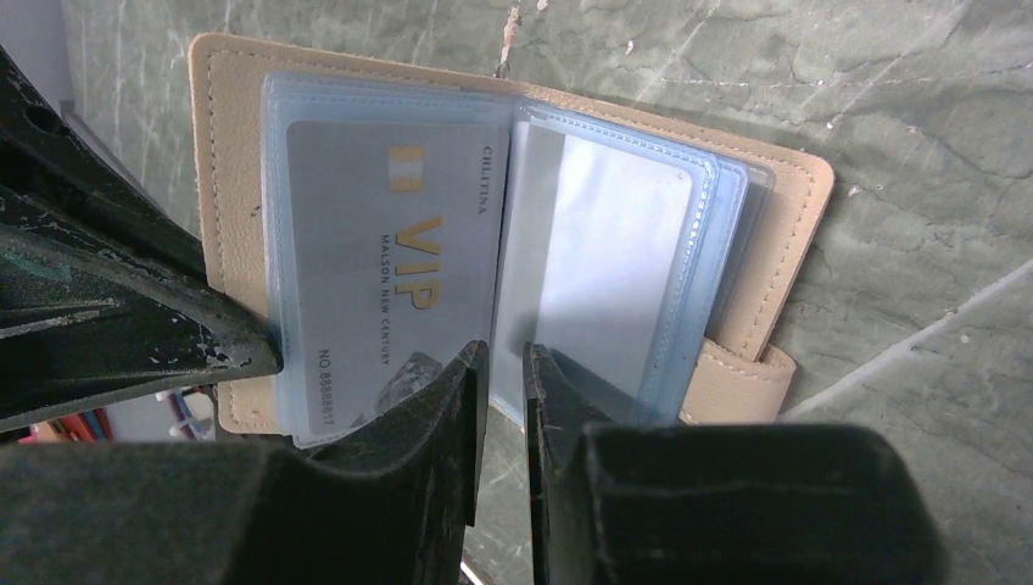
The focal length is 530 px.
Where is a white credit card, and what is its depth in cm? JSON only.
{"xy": [396, 183], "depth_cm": 12.9}
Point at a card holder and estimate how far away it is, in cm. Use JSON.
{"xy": [234, 61], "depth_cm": 10.6}
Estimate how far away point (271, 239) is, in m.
0.121
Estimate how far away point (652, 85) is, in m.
0.126
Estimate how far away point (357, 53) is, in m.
0.196
